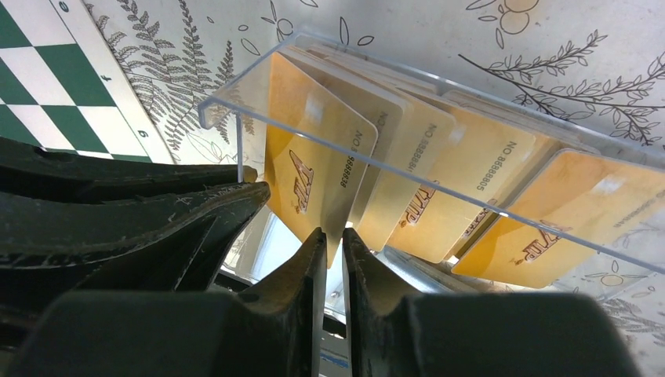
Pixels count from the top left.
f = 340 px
Give the depth of the card at <592, 194> relative to the camera. [mm] Leave out the unit. -> 132
What left-right shift would put the TCP in line with the card at <592, 194>? [mm] -> right: 102
